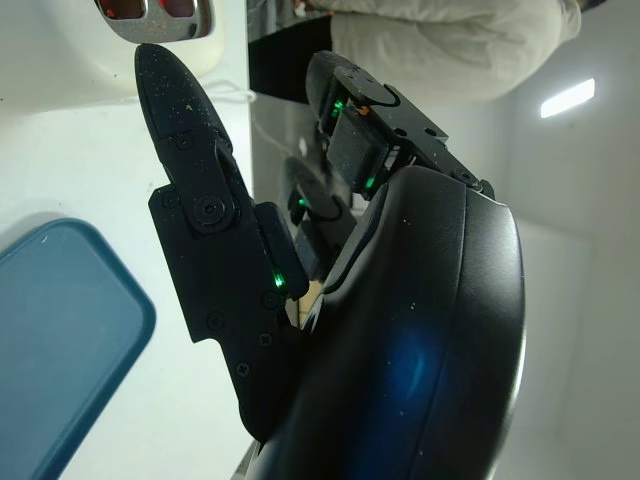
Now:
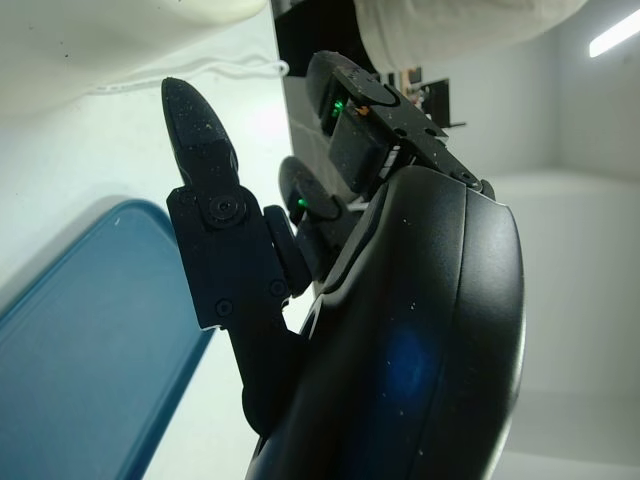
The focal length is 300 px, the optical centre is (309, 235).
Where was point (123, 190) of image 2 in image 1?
[56, 207]
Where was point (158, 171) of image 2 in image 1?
[98, 189]
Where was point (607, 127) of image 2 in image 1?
[548, 182]
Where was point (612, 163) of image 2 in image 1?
[549, 215]
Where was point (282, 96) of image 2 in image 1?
[248, 120]
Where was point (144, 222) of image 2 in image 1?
[75, 241]
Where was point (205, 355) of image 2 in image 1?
[126, 379]
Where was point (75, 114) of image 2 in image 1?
[15, 129]
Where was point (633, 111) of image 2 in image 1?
[572, 171]
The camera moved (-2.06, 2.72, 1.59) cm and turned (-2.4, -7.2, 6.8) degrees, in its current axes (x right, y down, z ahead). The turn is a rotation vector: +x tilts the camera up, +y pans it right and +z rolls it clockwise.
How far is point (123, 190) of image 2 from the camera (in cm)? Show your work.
Same point in image 1: (56, 207)
Lens distortion: small
Corrected for the turn = (56, 207) rotated by (2.4, 7.2, -6.8) degrees = (112, 223)
Shift in y = 223 - 190 = 33 px
Pixels from centre = 223 - 235 = -12 px
Depth = (focal length × move down - pixels from centre × move ahead) / shift = (300 × 2.72 - (-12) × 1.59) / 33 = (816 - (-19.08)) / 33 = 835.08 / 33 = 25.3 cm
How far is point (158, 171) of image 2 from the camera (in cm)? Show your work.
Same point in image 1: (98, 189)
Lens distortion: small
Corrected for the turn = (98, 189) rotated by (2.4, 7.2, -6.8) degrees = (145, 202)
Shift in y = 202 - 171 = 31 px
Pixels from centre = 202 - 235 = -33 px
Depth = (focal length × move down - pixels from centre × move ahead) / shift = (300 × 2.72 - (-33) × 1.59) / 31 = (816 - (-52.47)) / 31 = 868.47 / 31 = 28.0 cm
